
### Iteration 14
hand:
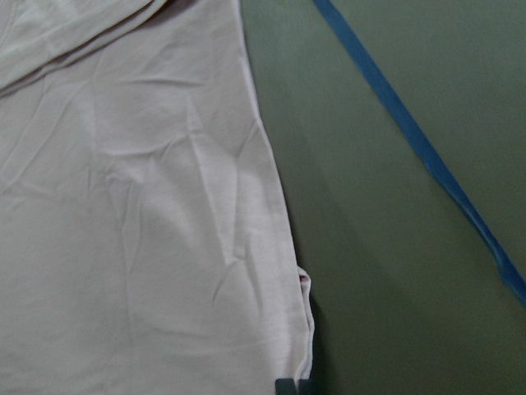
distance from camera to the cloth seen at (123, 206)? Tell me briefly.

Roughly 24.8 cm.

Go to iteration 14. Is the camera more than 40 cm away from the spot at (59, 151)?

no

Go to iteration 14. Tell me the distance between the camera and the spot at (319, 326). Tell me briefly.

Approximately 21.1 cm.


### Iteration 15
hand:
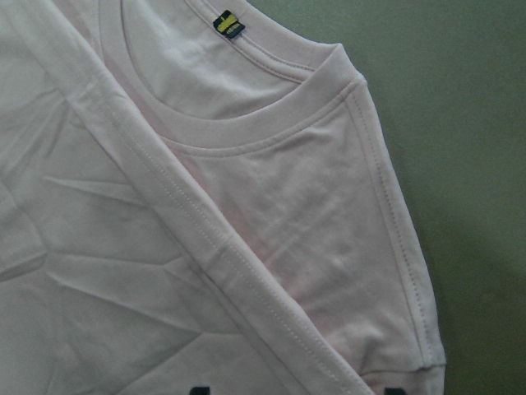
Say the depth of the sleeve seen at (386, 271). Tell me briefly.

It's 17.3 cm away.

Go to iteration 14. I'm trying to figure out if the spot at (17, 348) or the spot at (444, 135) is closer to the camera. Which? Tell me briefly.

The spot at (444, 135), by the look of it.

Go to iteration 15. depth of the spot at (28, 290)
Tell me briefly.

The spot at (28, 290) sits about 22.3 cm away.

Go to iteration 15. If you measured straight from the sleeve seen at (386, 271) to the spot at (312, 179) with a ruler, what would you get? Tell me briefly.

About 5.5 cm, straight-line.

